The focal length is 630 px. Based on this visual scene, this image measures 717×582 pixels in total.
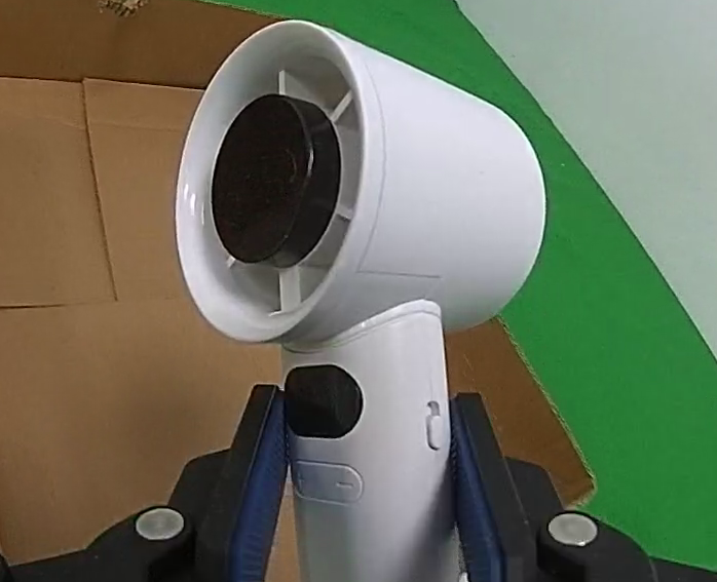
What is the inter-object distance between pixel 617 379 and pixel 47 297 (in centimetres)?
41.4

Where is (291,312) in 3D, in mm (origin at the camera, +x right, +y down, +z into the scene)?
(-11, 4, 101)

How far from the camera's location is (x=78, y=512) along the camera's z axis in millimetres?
223

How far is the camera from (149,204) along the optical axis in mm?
329

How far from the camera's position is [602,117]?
681 millimetres

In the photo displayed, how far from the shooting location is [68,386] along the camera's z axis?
252 millimetres

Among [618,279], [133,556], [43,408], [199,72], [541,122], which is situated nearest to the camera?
[133,556]

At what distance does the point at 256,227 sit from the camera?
104 millimetres

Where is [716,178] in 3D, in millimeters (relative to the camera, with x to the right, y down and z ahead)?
(376, -112, 577)

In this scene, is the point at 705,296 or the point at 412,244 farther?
the point at 705,296

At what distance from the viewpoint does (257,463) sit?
0.307ft

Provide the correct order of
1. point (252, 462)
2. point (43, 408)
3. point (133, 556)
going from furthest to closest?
point (43, 408) → point (252, 462) → point (133, 556)

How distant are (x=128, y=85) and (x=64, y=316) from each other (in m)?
0.18

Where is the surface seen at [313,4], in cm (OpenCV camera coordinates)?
(-4.7, -29.1, 59.3)

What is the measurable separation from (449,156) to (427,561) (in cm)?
7.0

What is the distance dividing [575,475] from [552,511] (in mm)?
211

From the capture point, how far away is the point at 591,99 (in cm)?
69.2

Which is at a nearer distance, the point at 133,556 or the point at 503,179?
the point at 133,556

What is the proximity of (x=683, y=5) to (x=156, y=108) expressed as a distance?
1.851 ft

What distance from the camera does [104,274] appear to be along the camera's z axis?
0.29 metres

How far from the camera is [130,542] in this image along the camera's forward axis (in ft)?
0.24

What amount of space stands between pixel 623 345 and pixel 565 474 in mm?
266

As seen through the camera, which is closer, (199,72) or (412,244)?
(412,244)
